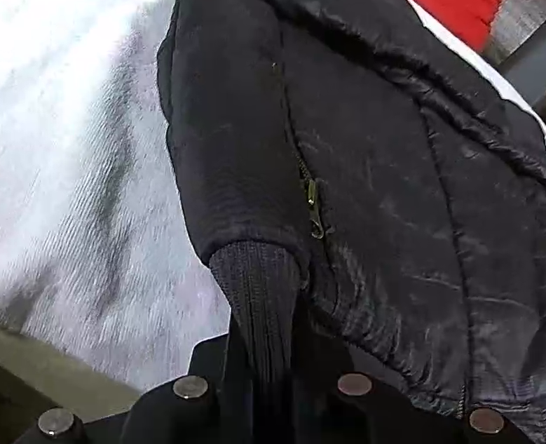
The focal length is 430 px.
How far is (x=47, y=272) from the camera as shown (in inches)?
7.16

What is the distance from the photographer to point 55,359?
0.193 m

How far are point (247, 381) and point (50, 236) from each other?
13.9 centimetres

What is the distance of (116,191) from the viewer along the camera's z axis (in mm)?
207

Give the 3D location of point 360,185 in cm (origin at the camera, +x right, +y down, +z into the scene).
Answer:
(5.5, -2.3, 26.9)

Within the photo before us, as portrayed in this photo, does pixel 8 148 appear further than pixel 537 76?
No

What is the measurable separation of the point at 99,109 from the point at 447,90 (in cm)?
30.9

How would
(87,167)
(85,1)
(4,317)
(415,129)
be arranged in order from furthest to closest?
(415,129)
(85,1)
(87,167)
(4,317)

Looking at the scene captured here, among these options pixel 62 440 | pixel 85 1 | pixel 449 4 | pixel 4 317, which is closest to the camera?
pixel 62 440

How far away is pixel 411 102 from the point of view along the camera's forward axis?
0.375 m

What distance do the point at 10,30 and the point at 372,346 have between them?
270mm

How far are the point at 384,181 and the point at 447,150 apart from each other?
11.7 cm

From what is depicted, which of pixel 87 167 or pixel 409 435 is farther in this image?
pixel 87 167

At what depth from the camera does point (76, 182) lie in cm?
19.8

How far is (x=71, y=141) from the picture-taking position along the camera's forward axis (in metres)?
0.203

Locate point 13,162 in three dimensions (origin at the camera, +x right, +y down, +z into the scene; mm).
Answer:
(-130, -28, 187)

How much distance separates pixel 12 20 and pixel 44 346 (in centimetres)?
19.4

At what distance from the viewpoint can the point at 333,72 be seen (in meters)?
0.333

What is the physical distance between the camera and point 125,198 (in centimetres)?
20.8

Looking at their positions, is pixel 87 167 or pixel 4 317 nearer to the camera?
pixel 4 317

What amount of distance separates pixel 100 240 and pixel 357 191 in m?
0.153

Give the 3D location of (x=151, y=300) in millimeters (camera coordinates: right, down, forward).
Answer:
(-58, 39, 202)

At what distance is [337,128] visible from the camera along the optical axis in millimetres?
291
